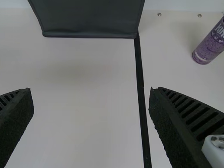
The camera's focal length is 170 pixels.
[request] Guess how far the black strip at (141,95) is from the lens.
[reply] 0.465 m.
[request] Determine whether the purple can at (218,38) is positioned at a distance of less than 0.2 m from the camera.
[reply] No.
[request] distance camera the surface at (84,18)
[reply] 0.466 m.
[request] What's the camera depth reading for the surface at (0,55)?
[reply] 0.488 m.
[request] Is the surface at (68,94) nearer than 0.3 m to the camera or not?
[reply] No.
[request] Can you tell me which is farther away, the surface at (172,125) or the surface at (156,49)?
[reply] The surface at (156,49).
[request] When you look at this photo, can you tell me which of the two, the surface at (101,110) or the surface at (166,52), is positioned farther away from the camera that took it?
[reply] The surface at (166,52).
